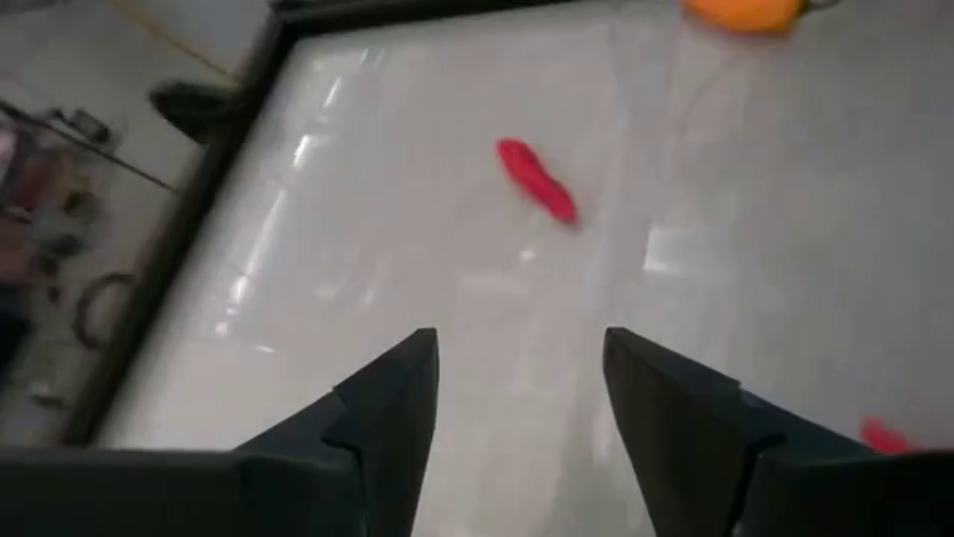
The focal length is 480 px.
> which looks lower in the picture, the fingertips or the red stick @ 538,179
The fingertips
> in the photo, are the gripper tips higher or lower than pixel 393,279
Lower
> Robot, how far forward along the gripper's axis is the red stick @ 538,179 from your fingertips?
Around 0.123 m
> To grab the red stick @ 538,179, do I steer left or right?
Right
